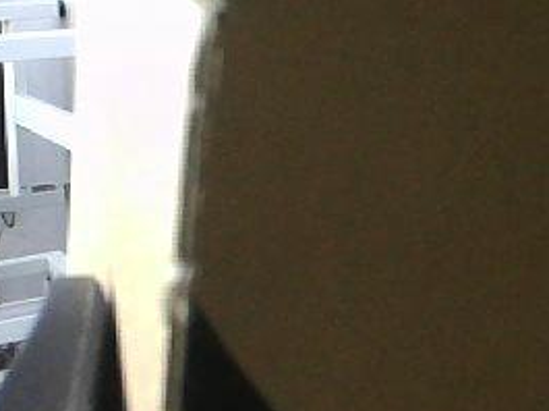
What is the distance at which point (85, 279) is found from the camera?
114 mm

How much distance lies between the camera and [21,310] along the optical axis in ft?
7.308

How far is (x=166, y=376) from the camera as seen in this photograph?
0.284 feet

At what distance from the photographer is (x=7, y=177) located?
357.8 cm

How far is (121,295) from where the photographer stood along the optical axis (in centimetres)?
10.1
